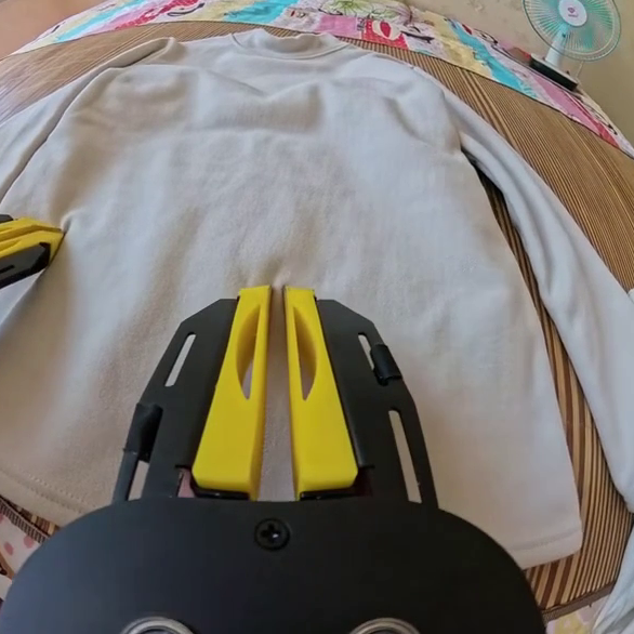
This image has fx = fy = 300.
Depth-wise, of the spot at (x=240, y=84) and the spot at (x=163, y=261), the nearer is the spot at (x=163, y=261).
The segment joining the spot at (x=352, y=412) and the spot at (x=27, y=203) has a length of 28.9 cm.
The scene depth at the spot at (x=497, y=447) is 15.0 cm.
The distance between the lens and the spot at (x=352, y=412) is 7.6 cm.
Seen from the camera, the spot at (x=199, y=248) lies at a depth of 17.6 cm.
Between the spot at (x=73, y=388) and the spot at (x=27, y=203), the more distant from the lens is the spot at (x=27, y=203).
